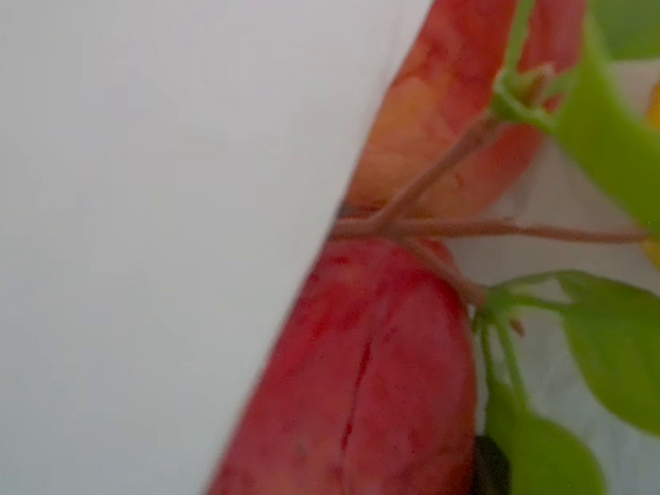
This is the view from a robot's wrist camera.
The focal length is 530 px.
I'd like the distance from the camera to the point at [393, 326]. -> 8.8 cm
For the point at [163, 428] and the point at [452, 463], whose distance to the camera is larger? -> the point at [163, 428]
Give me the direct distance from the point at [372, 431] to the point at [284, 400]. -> 1.3 cm
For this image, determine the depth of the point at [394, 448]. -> 8.1 cm
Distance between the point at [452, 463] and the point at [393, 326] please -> 2.0 cm
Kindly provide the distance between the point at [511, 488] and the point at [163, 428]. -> 8.4 cm
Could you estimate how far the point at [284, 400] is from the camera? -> 8.0 cm
